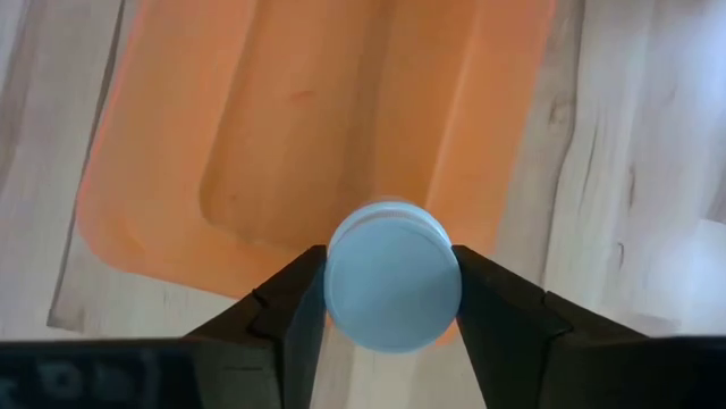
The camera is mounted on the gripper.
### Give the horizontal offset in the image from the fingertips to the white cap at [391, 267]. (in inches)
0.1 inches left.

